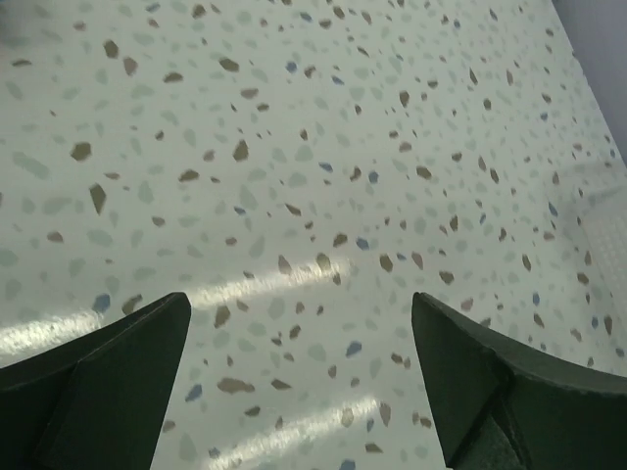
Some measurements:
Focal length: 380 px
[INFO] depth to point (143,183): 34 cm
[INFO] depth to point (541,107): 58 cm
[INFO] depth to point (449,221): 45 cm
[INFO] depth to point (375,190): 43 cm
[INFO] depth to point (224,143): 38 cm
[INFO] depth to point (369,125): 45 cm
